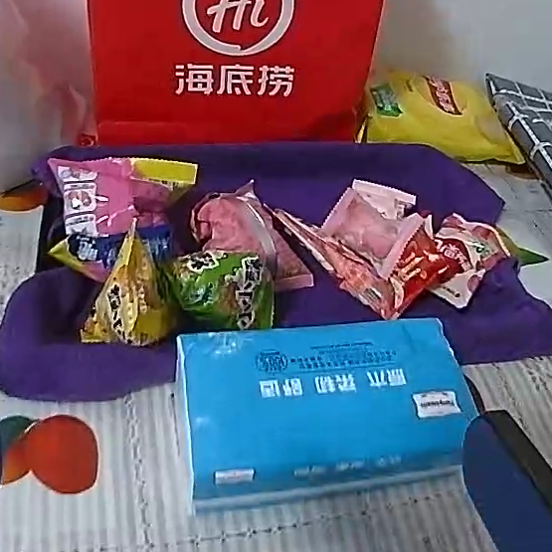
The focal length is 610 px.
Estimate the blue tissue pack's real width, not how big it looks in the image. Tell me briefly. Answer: 8.8 centimeters wide.
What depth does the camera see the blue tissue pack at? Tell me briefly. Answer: Estimated at 29.5 centimeters.
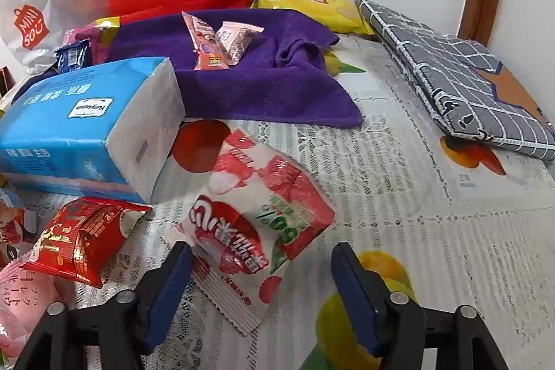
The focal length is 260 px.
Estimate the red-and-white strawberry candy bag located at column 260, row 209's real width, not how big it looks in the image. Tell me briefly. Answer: 4.5 centimeters wide.
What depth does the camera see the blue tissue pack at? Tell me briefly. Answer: Estimated at 10.0 centimeters.
